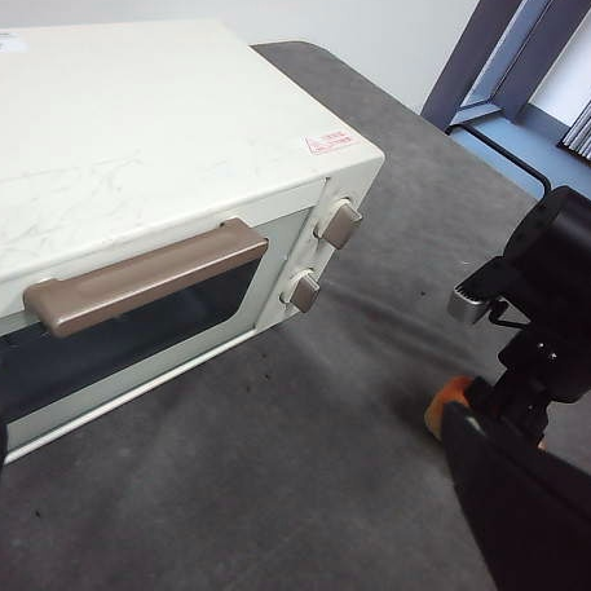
Width-wise, the handle near (x=145, y=277) comes in at 2.5 centimetres.
The distance from the camera to the oven near (x=62, y=164) is 31.4 centimetres.
